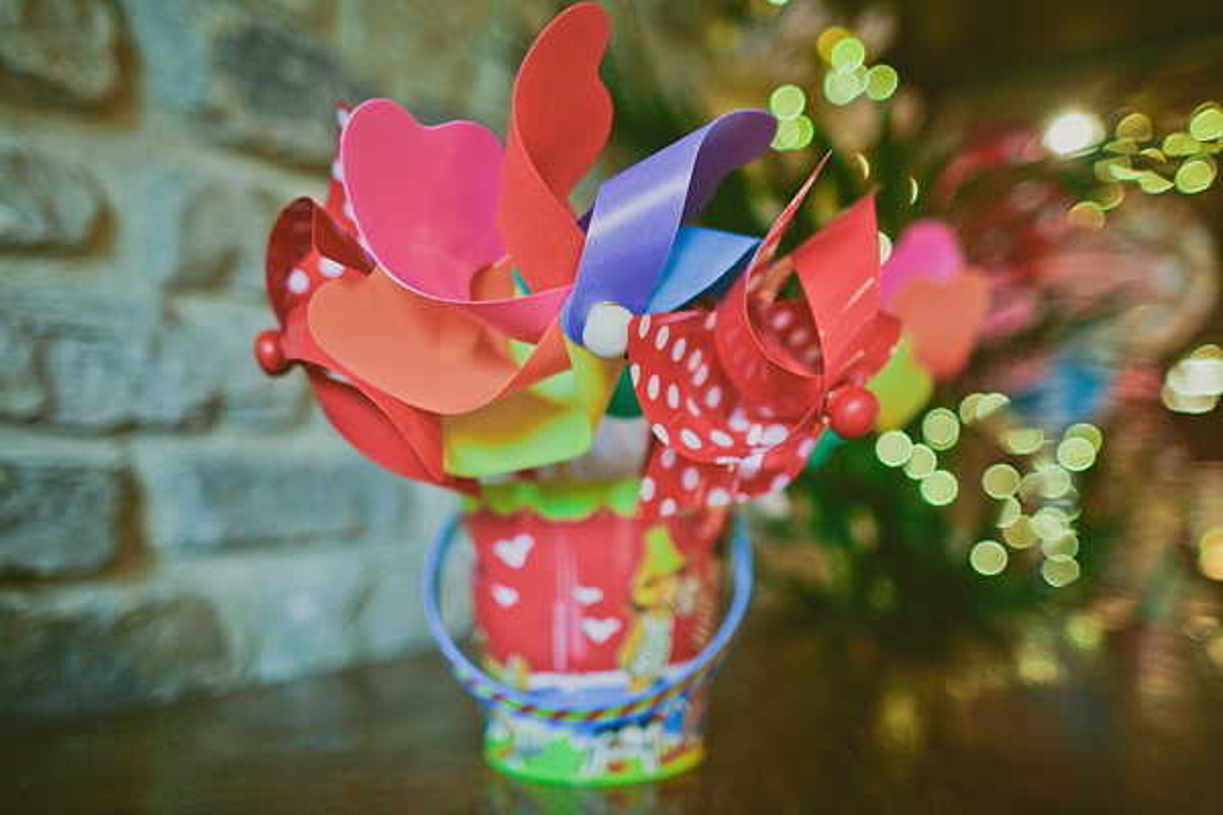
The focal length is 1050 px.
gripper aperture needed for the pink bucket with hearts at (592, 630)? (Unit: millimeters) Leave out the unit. 108
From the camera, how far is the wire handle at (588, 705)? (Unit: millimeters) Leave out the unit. 364
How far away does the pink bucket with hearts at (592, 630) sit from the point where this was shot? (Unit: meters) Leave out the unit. 0.37
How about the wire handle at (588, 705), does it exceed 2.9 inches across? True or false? true
